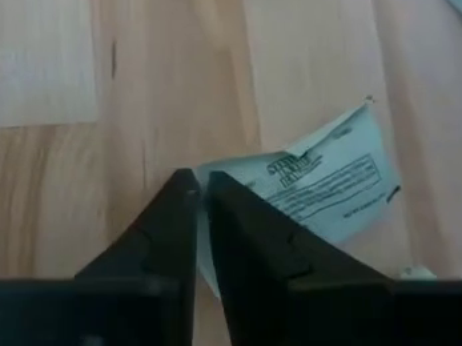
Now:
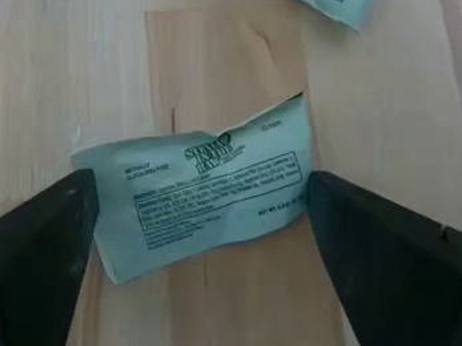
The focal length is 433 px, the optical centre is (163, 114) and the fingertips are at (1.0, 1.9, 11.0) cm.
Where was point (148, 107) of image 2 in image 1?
[88, 37]
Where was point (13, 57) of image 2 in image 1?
out of view
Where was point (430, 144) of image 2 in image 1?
[351, 80]
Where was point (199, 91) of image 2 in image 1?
[139, 23]
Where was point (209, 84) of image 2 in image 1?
[150, 17]
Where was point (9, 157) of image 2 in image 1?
out of view
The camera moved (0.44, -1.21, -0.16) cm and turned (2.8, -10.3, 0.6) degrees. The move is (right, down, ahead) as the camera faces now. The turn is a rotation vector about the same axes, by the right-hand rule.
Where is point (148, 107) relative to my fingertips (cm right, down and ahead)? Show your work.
Same point in image 1: (88, 37)
Lens distortion: small
With the camera's turn undone = (88, 37) rotated by (-2.8, 10.3, -0.6) degrees = (166, 60)
Parallax in y = 60 - 107 = -47 px
Pixels from centre = 60 - 114 = -54 px
Depth = (focal length * move down - pixels from centre * move ahead) / parallax = (433 * (-1.21) - (-54) * (-0.16)) / (-47) = (-523.93 - 8.64) / (-47) = -532.57 / (-47) = 11.3 cm
Right of the camera = (x - centre x) * depth / focal length = (148 - 163) * 11.3 / 433 = -0.4 cm
Down from the camera = (y - centre y) * depth / focal length = (107 - 114) * 11.3 / 433 = -0.2 cm
From the fingertips = (right, down, depth) - fingertips = (-0.4, -0.2, 11.3) - (1.0, 1.9, 11.0) = (-1.4, -2.1, 0.3) cm
Between the fingers? no
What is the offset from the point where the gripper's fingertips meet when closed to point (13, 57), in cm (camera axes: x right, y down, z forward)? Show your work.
Same point in image 1: out of view, so can't triangulate
Depth by eye ≈ 11.1 cm
Right of the camera = (x - centre x) * depth / focal length = (13 - 163) * 11.1 / 433 = -3.8 cm
Down from the camera = (y - centre y) * depth / focal length = (57 - 114) * 11.1 / 433 = -1.5 cm
From the fingertips = (right, down, depth) - fingertips = (-3.8, -1.5, 11.1) - (1.0, 1.9, 11.0) = (-4.8, -3.4, 0.1) cm
Between the fingers? no
